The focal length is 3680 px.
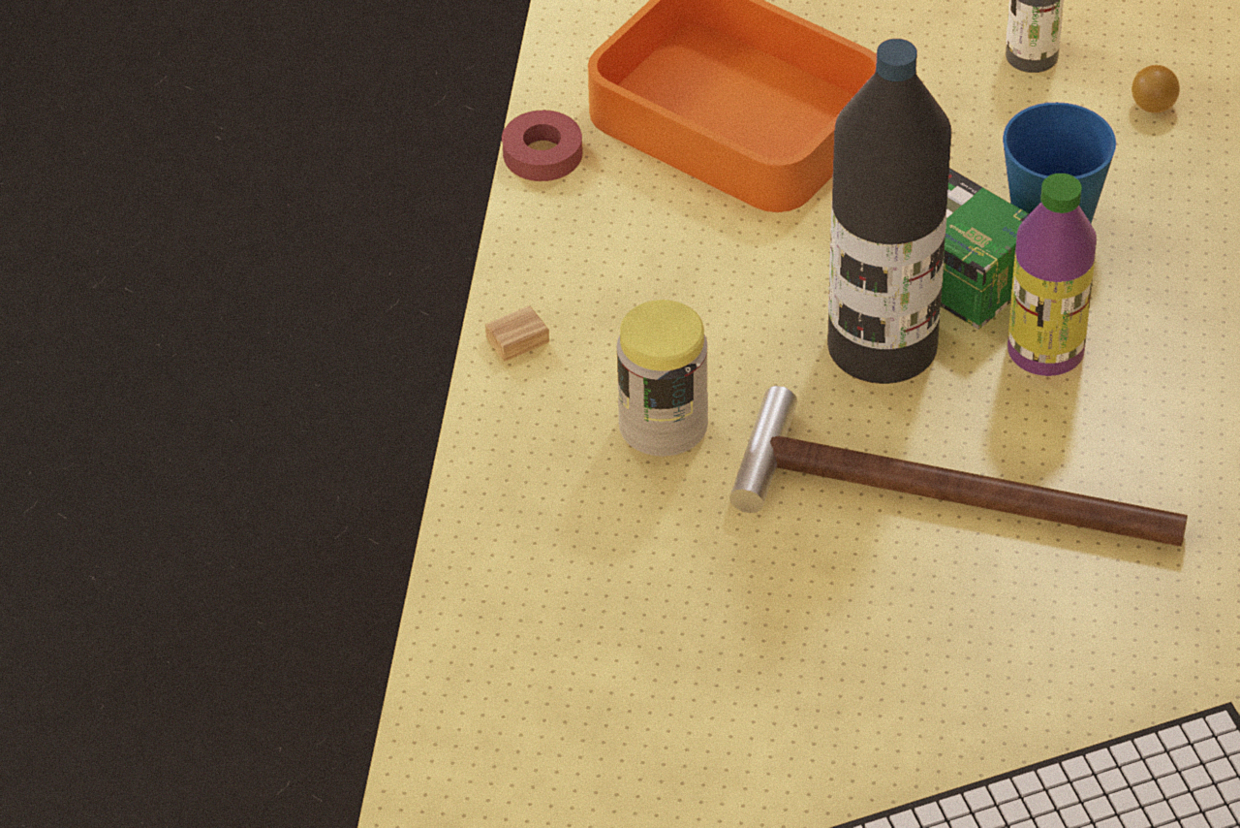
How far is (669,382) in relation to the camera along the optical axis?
9.142ft

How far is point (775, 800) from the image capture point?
2632 millimetres

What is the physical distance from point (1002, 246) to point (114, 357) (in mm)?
1431

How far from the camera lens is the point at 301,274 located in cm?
413.2

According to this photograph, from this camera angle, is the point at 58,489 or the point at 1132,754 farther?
the point at 58,489

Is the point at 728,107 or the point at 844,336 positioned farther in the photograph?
the point at 728,107

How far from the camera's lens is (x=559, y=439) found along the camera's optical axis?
2.87m

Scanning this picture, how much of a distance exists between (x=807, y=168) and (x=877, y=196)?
265 mm

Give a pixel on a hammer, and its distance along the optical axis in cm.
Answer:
(929, 481), 280.3 cm

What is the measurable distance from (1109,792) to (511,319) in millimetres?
640

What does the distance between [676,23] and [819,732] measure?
0.77 metres

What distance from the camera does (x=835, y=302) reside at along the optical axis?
9.416 ft

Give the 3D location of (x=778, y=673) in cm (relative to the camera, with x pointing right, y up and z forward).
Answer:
(11.7, -19.1, 270.9)

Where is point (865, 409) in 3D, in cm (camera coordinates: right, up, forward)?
(19.2, 0.3, 288.4)

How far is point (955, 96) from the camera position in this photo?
3.12 metres

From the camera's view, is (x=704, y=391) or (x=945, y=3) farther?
(x=945, y=3)

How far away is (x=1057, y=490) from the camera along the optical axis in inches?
109.98

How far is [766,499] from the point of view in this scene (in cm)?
282.3
